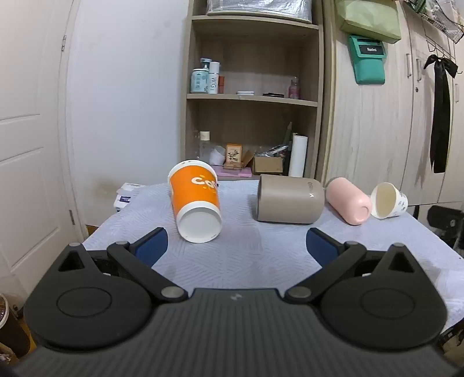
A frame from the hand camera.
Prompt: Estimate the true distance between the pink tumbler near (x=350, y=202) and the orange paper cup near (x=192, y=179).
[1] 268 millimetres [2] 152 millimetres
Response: [1] 268 millimetres

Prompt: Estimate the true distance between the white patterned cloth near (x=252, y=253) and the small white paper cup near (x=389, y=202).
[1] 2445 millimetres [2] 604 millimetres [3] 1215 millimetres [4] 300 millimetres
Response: [4] 300 millimetres

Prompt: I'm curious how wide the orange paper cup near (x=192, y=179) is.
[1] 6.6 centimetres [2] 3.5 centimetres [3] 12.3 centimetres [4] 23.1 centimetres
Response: [1] 6.6 centimetres

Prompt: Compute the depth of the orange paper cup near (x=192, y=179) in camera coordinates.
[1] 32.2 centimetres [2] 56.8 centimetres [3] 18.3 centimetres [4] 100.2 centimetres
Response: [1] 32.2 centimetres

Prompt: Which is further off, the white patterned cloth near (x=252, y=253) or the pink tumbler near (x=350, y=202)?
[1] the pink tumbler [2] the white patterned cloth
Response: [1] the pink tumbler

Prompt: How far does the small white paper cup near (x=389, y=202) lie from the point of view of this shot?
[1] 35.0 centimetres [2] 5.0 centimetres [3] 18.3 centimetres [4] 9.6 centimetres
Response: [1] 35.0 centimetres

